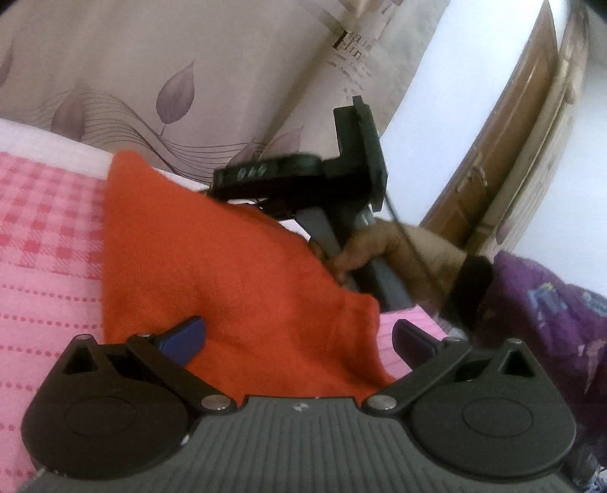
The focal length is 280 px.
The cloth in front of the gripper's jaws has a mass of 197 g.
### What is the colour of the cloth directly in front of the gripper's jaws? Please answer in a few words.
Bright orange-red.

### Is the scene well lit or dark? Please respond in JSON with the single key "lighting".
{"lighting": "well lit"}

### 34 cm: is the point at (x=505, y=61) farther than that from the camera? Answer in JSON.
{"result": true}

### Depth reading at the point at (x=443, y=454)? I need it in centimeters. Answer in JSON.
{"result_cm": 3.9}

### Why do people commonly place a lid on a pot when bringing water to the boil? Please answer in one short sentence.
A lid traps heat and steam, which helps the water boil sooner.

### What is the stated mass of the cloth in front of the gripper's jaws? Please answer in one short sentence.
The stated mass of the cloth is 197 g.

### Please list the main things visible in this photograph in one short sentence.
The photograph shows a cloth, a hand holding a black device, a patterned bed covering, leaf-patterned fabric, a wooden door, purple fabric and the gripper's black jaws.

